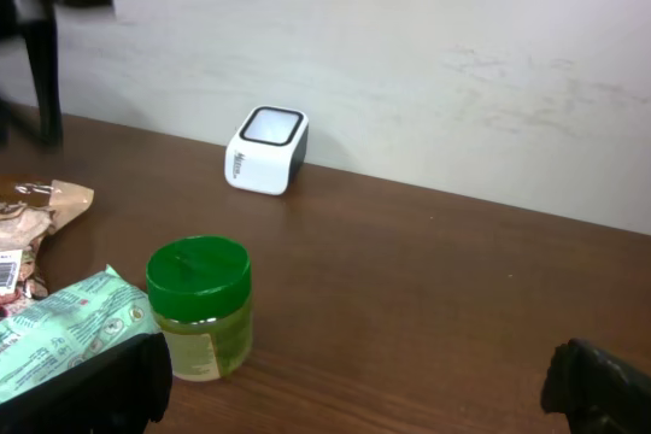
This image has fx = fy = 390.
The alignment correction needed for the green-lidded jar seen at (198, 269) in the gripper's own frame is 10.3 centimetres left and 6.7 centimetres down.
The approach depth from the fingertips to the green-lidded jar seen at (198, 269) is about 14.5 centimetres.
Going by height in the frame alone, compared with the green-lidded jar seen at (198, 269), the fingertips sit lower.
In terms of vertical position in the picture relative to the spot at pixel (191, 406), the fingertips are further up.
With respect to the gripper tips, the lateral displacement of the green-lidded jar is 10.3 centimetres left.
